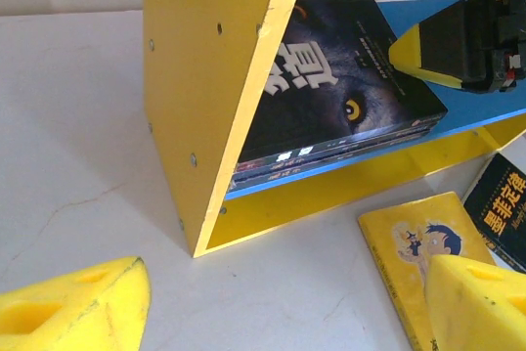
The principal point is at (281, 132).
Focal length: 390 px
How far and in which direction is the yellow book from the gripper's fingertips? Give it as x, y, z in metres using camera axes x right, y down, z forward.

(0.159, 0.085, 0.370)

